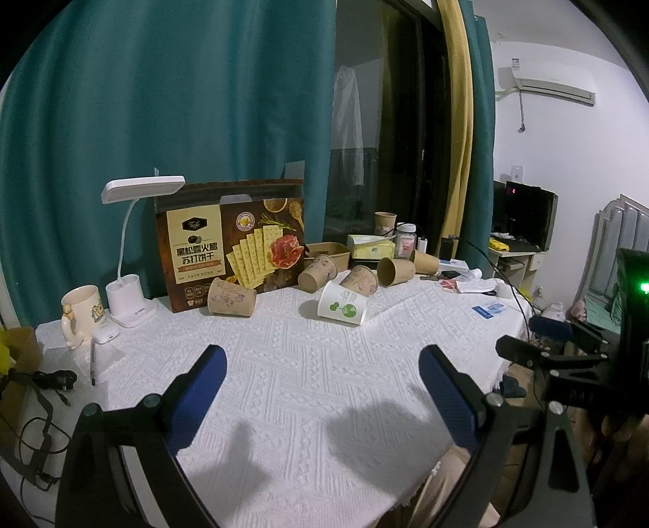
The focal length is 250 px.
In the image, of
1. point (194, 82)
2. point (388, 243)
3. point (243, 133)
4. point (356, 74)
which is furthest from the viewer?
point (356, 74)

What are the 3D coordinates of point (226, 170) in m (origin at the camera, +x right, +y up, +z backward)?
(-0.237, 0.262, -0.549)

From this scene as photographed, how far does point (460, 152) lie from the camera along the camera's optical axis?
933 mm

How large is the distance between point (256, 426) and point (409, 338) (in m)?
0.301

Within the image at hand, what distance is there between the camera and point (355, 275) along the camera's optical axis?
530mm

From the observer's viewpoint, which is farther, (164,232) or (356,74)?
(356,74)

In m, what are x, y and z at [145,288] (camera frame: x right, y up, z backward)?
(-0.452, -0.031, -0.526)

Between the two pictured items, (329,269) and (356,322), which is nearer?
(356,322)

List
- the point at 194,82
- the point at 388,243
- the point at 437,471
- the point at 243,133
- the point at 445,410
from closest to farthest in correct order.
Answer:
1. the point at 445,410
2. the point at 437,471
3. the point at 194,82
4. the point at 243,133
5. the point at 388,243

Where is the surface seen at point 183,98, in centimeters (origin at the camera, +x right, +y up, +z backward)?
(-31.4, 40.2, -39.1)

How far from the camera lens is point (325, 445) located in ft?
0.775

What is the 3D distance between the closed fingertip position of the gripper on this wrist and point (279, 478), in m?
0.186

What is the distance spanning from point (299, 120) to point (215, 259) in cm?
40.7

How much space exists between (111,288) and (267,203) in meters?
0.397

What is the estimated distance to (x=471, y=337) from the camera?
420mm

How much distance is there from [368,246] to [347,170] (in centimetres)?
101.9

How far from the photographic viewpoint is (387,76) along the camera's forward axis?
1.110 metres

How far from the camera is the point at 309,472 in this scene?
7.91 inches

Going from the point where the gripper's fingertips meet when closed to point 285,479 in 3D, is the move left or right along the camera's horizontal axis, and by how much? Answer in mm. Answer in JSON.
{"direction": "left", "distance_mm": 37}

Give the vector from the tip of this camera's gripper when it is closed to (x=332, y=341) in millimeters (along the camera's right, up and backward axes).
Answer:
(18, -77, -293)

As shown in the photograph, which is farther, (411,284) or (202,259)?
(411,284)

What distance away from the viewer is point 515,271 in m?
1.296

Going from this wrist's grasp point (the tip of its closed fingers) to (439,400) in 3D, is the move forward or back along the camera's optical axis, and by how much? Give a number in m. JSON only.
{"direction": "back", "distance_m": 0.044}

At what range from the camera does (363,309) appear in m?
0.440

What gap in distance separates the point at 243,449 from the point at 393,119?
1546 mm

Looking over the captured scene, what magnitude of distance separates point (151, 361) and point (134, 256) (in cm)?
30.5

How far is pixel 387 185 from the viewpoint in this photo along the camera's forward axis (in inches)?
53.13
